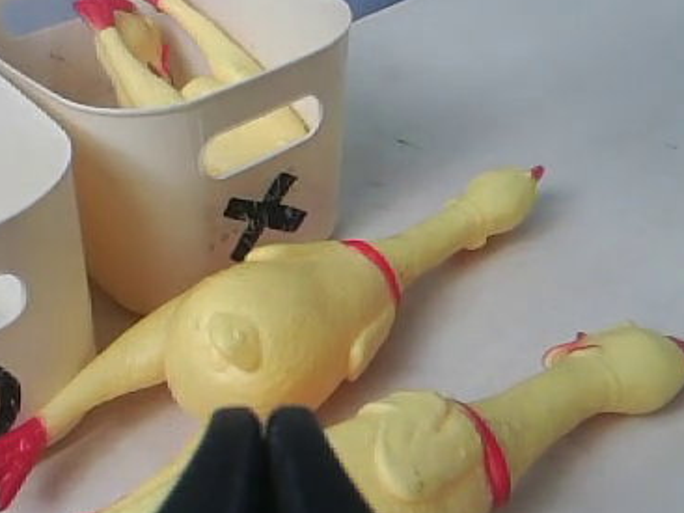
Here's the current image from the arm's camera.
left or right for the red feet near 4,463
Left, as far as I can tell.
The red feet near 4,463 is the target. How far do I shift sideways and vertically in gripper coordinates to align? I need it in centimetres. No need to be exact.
You'd move 11 cm left and 17 cm down.
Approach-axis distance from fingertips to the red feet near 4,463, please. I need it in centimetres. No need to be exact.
24 cm in the pointing direction.
